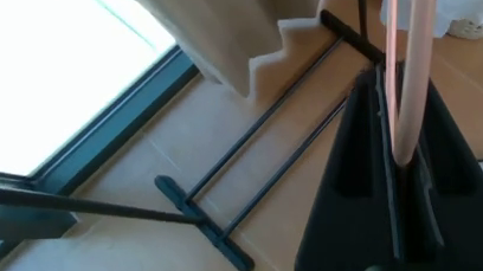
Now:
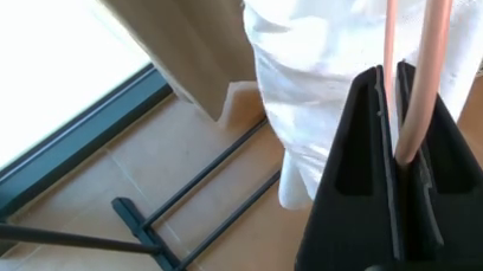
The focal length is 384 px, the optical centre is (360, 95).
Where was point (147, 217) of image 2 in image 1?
[188, 192]
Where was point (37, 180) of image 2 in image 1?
[84, 165]
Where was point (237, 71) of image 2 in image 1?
[257, 47]
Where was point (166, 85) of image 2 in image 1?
[192, 66]
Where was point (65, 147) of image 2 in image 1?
[105, 133]
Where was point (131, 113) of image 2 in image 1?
[161, 96]
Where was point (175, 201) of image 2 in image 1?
[212, 176]
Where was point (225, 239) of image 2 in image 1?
[262, 207]
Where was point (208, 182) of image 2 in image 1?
[241, 156]
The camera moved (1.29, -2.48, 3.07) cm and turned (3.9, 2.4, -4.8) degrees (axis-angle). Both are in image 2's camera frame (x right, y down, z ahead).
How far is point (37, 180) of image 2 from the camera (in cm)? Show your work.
Match in image 1: (84, 165)
Lens distortion: too large to triangulate
Depth by eye ≈ 113.1 cm
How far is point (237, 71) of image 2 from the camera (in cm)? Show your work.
Match in image 1: (257, 47)
Lens distortion: small
Corrected for the turn = (257, 47) rotated by (-3.9, -2.4, 4.8) degrees = (244, 64)
Parallax in x = 244 − 237 = 7 px, too small to triangulate
Depth by eye ≈ 120.3 cm
